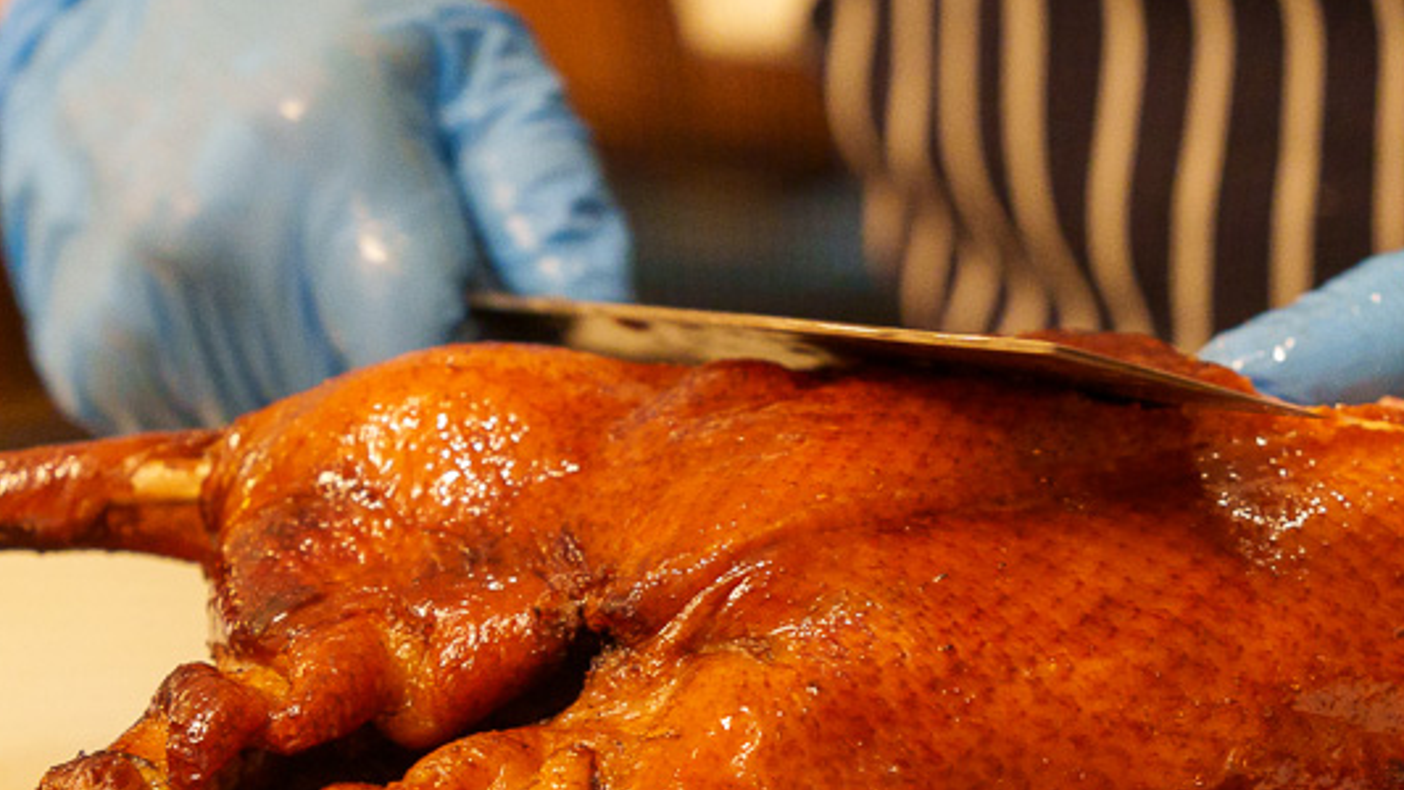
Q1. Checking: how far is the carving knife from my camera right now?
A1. Roughly 544 mm

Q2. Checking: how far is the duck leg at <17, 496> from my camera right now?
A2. Roughly 572 mm

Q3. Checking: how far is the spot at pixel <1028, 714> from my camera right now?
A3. Roughly 508 mm

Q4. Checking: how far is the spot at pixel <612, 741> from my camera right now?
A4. Roughly 498 mm

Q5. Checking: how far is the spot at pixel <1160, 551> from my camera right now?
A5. Roughly 532 mm

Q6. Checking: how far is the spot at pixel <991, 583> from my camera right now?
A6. Roughly 520 mm

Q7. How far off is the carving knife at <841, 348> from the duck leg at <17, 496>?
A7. Roughly 156 mm

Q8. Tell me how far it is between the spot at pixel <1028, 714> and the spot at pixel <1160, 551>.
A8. Roughly 43 mm

